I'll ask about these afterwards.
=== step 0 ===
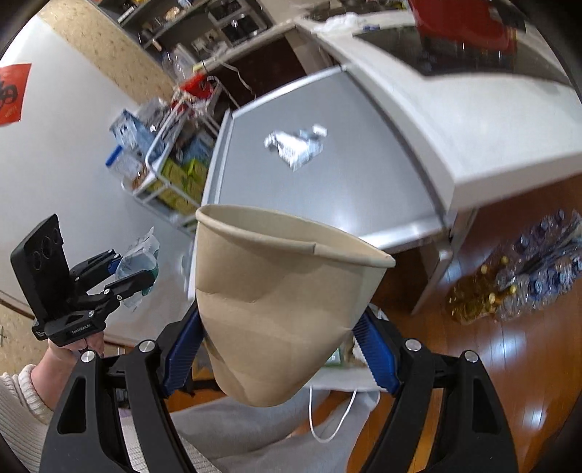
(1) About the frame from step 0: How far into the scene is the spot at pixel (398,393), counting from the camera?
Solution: 54 millimeters
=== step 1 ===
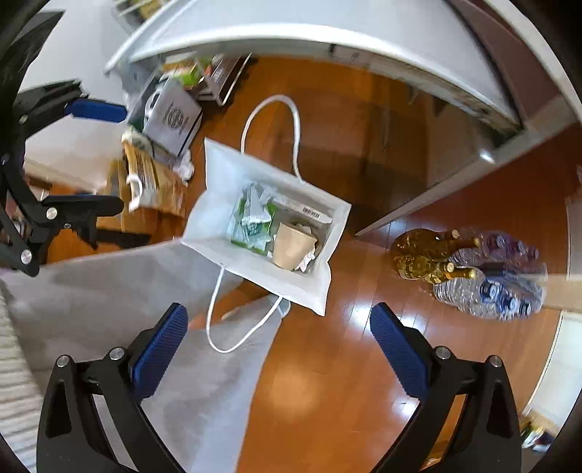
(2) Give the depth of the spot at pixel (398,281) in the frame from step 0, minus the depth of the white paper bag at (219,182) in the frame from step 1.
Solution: 460 millimeters
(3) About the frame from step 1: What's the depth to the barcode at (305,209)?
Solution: 473 millimeters
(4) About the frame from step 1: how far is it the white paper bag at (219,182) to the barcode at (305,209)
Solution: 191 millimeters
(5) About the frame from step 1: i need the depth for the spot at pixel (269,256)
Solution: 511 millimeters
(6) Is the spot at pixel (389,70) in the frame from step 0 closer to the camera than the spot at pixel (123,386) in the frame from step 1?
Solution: nope
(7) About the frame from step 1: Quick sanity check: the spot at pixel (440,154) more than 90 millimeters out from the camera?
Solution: yep
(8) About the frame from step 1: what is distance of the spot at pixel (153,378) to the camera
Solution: 67 millimeters
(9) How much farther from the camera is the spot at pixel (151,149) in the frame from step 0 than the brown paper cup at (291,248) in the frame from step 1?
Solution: 137 millimeters
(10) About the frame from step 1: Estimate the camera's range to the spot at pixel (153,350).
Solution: 71 millimeters
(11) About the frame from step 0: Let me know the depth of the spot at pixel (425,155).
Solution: 152 millimeters
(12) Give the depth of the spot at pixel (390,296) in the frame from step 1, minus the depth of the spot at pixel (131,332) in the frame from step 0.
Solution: 140 millimeters
